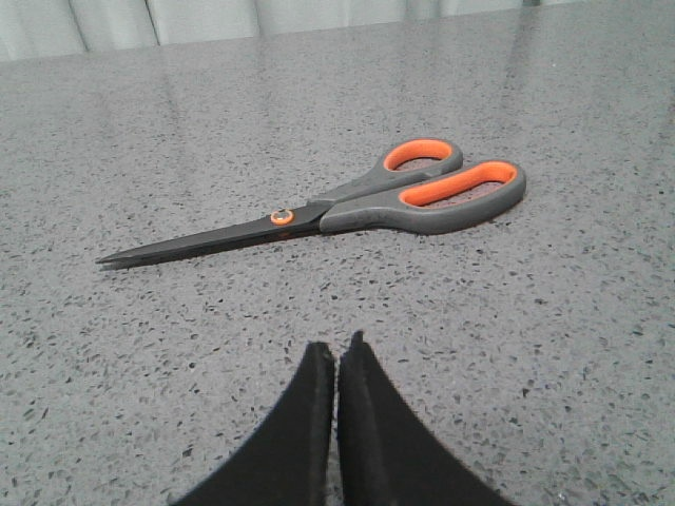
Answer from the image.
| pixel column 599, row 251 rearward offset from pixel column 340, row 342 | 33 millimeters |
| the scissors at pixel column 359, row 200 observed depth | 240 millimeters |
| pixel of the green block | Not in the image |
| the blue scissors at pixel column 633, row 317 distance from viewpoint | Not found |
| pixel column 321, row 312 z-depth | 193 millimeters |
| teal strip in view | No |
